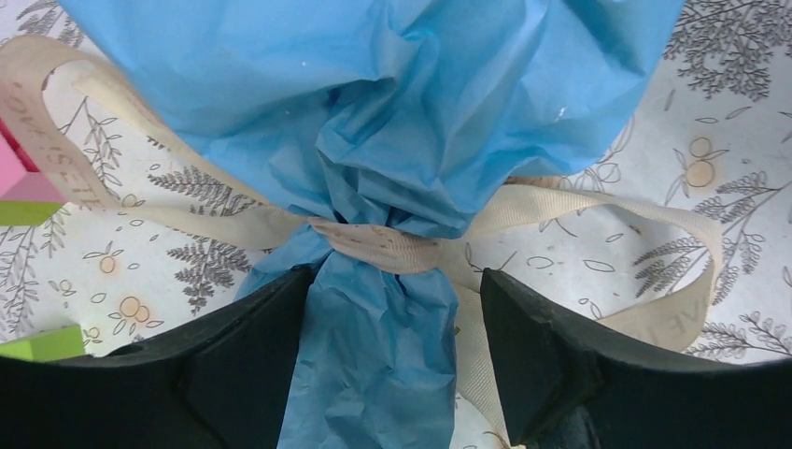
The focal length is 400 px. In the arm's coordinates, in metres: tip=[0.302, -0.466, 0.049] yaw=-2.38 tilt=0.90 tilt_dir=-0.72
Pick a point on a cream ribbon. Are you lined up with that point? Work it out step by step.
Cream ribbon: pixel (664, 322)
Where the gripper would land if lowered vertically: (391, 279)
Offset right in the image ≈ 0.109 m
Offset up in the image ≈ -0.020 m
Image right, in the arm's axes = (cos(yaw), sin(yaw)) = (cos(-2.38), sin(-2.38)) = (-0.724, -0.690)
Image up, in the arm's axes = (-sin(yaw), cos(yaw)) = (0.690, -0.724)
Move = offset right · image right + offset up · image up = 0.109 · (-0.724, -0.690) + (-0.020) · (0.690, -0.724) = (-0.093, -0.061) m
New position = tip + move = (0.302, -0.466) + (-0.093, -0.061) = (0.209, -0.527) m
Length of the move = √((-0.093)² + (-0.061)²) = 0.111 m
Lined up (within 0.02 m)? 0.111 ≥ 0.02, so no
